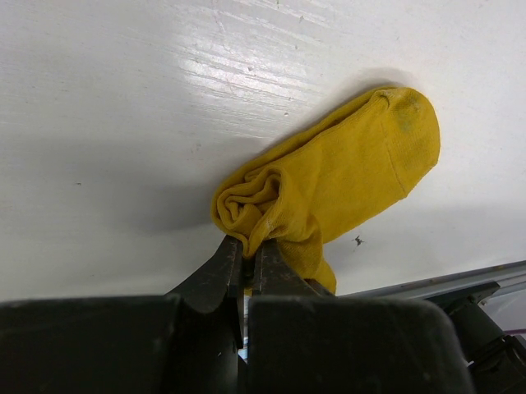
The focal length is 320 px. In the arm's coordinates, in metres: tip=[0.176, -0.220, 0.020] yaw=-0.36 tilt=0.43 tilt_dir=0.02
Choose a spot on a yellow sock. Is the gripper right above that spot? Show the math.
Yellow sock: at (329, 178)
Spot straight below the gripper: (241, 215)
Offset right in the image ≈ 0.041 m
Offset up in the image ≈ 0.020 m
Image right, in the arm's axes = (cos(yaw), sin(yaw)) = (cos(-0.36), sin(-0.36)) = (0.936, -0.352)
Image up, in the arm's axes = (-sin(yaw), cos(yaw)) = (0.352, 0.936)
Move = offset right × image right + offset up × image up = 0.041 × (0.936, -0.352) + 0.020 × (0.352, 0.936) = (0.045, 0.004) m
Target = tip + move = (0.176, -0.220) + (0.045, 0.004) = (0.221, -0.216) m
Length of the move = √(0.045² + 0.004²) = 0.045 m
Lined up (within 0.02 m)? 0.045 ≥ 0.02, so no
